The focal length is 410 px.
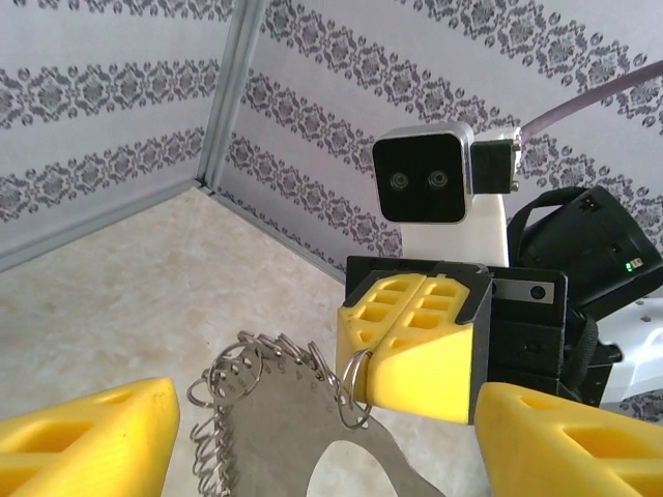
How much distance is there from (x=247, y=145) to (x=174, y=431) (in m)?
0.793

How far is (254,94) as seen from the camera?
2.551ft

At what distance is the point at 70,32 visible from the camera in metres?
0.477

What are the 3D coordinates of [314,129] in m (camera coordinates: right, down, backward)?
(-0.019, -0.227, -0.757)

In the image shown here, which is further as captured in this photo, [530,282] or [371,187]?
[371,187]

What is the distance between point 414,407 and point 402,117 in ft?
2.052

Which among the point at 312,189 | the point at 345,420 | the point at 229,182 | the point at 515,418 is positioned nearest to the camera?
the point at 515,418

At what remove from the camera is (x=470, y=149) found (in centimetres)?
17.3

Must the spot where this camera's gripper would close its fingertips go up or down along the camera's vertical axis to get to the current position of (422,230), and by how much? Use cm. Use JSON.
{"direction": "up", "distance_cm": 4.5}

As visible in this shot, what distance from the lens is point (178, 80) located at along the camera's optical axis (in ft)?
2.213

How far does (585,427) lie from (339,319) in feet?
0.297

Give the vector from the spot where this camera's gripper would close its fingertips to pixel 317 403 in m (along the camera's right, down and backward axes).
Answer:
(-0.003, 0.012, -0.031)

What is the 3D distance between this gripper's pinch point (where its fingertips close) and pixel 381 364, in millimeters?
33

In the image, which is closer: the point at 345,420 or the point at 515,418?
the point at 515,418

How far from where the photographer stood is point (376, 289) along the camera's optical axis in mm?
166

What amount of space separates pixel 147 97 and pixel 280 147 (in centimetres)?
25.6

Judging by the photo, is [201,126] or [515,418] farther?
[201,126]

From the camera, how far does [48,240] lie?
0.591 meters

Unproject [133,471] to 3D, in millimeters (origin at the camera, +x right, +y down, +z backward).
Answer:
(-35, 41, -75)

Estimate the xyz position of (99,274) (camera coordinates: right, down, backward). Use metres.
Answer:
(-0.318, 0.033, -0.574)

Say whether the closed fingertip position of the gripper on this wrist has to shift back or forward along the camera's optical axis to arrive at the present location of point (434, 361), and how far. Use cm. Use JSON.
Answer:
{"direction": "forward", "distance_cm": 3.3}

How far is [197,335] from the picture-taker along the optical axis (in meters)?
0.557

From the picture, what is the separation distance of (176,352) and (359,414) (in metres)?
0.462

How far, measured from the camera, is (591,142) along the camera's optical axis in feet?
1.913

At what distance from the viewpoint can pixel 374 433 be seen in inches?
4.66

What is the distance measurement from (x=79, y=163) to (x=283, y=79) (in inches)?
14.56

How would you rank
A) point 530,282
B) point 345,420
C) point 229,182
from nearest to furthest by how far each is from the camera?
point 345,420
point 530,282
point 229,182
